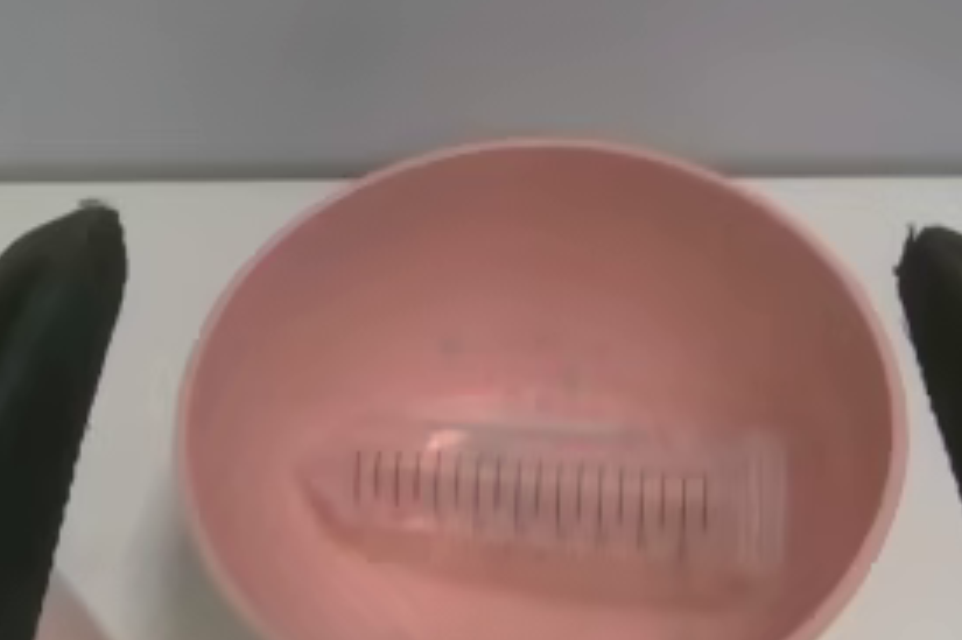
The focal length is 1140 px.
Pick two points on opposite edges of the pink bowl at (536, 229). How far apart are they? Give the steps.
Real span ≈ 14.6 cm
Edges: (183, 445), (900, 445)
Span in the image = 900 - 183 = 717 px
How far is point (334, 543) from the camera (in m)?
0.280
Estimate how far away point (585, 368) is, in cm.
30.5
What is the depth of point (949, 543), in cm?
28.7
